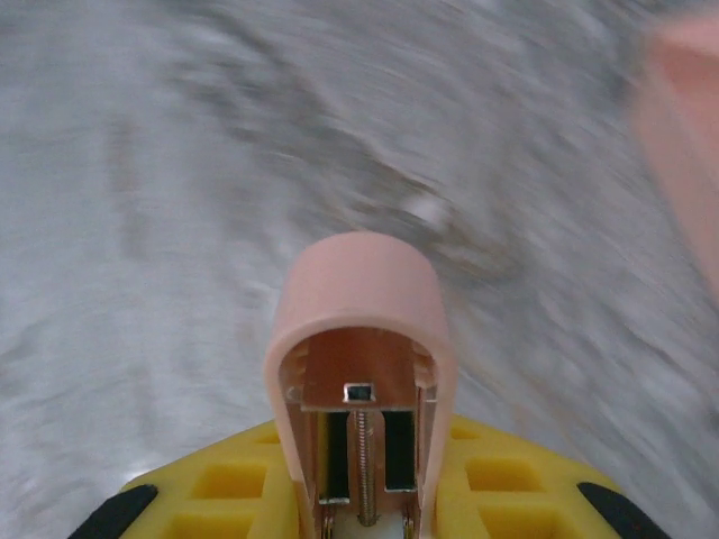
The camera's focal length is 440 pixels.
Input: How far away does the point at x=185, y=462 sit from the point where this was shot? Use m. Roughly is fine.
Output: around 0.07 m
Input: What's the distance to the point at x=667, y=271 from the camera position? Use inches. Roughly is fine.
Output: around 8 in
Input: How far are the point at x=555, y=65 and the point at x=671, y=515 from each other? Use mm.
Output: around 237 mm
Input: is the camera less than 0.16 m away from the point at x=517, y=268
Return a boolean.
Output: false
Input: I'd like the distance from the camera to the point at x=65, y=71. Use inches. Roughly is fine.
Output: around 13 in
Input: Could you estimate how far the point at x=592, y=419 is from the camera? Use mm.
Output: around 178 mm
